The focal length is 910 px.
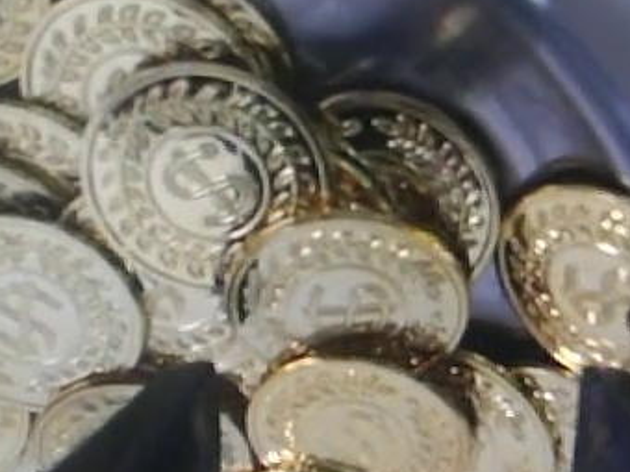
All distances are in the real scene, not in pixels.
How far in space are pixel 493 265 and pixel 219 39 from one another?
0.047 m

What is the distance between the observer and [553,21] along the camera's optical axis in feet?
0.356

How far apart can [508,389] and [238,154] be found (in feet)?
0.165

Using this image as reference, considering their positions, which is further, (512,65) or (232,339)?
(232,339)

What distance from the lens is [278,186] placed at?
121 mm

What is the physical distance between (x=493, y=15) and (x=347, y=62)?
19 mm

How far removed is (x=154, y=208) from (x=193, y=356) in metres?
0.025

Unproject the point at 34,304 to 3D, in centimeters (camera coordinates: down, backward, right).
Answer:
(1.0, -13.9, -4.1)

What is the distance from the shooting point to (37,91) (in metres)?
0.125

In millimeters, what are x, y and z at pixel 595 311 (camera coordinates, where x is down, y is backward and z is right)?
(10, -120, 37)

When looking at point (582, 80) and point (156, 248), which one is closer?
point (582, 80)

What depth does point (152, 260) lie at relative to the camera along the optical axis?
0.433 feet

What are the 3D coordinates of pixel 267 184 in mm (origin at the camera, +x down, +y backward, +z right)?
(-7, -122, -6)

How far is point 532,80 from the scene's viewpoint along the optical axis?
11.1cm

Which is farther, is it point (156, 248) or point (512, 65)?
point (156, 248)

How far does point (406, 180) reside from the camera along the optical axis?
0.390 feet

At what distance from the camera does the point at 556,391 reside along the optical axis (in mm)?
129

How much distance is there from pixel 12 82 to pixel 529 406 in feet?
0.275

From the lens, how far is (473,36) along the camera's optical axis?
4.33 inches

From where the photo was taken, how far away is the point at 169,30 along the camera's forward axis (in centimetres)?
11.6
